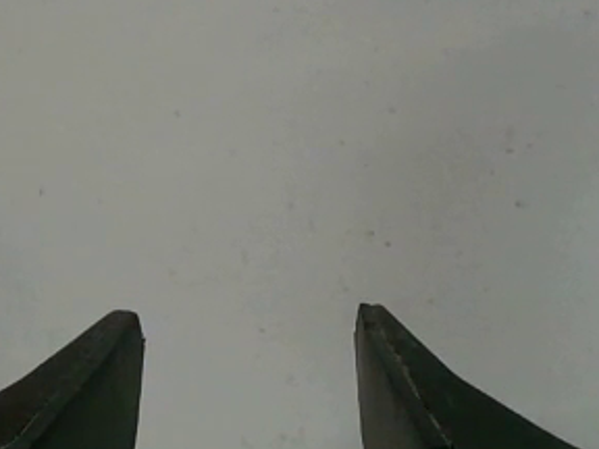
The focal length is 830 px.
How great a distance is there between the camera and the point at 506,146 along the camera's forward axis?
25.2 centimetres

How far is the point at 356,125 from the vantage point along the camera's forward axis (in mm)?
280

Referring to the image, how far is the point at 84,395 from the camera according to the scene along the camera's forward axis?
10.6 cm

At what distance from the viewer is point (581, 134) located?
0.790 feet

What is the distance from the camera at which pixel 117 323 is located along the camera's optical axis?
13.4 cm

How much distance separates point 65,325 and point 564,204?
0.666 feet

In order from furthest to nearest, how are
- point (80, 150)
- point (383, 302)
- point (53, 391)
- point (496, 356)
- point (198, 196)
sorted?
point (80, 150)
point (198, 196)
point (383, 302)
point (496, 356)
point (53, 391)

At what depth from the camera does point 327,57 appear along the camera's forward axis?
292 millimetres

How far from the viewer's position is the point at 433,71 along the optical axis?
0.884 ft

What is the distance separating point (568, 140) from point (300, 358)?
10.9 cm

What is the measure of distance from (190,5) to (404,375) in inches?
10.10

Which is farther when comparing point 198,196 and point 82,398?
point 198,196

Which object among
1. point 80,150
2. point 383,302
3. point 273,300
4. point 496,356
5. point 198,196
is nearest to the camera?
point 496,356

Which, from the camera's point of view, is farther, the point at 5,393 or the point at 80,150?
the point at 80,150

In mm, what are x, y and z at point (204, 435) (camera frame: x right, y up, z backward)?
(-33, -74, -286)

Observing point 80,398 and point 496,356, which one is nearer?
point 80,398

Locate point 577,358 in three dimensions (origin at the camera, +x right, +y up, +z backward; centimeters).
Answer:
(7.7, -3.7, -22.9)

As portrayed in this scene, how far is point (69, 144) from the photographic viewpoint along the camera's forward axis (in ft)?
1.166

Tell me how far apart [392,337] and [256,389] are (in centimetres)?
16.3

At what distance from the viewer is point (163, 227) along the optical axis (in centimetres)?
31.7

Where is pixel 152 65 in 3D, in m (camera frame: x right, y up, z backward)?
(-0.060, 0.066, -0.337)

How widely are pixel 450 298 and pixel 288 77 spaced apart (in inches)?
4.03

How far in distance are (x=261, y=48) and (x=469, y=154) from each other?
9.5cm
